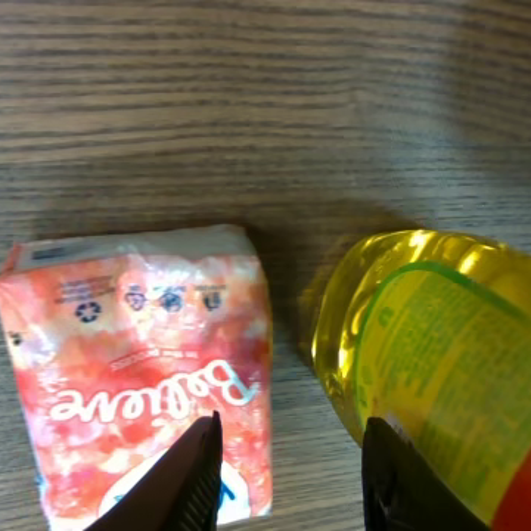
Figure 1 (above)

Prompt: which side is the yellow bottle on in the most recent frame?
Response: right

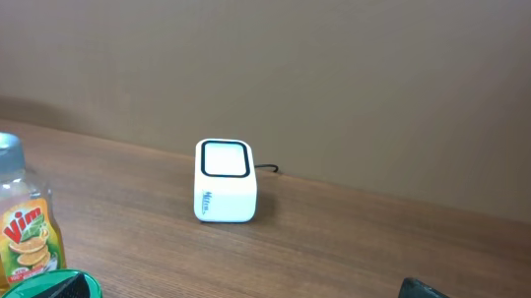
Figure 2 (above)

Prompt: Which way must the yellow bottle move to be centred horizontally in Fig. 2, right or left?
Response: right

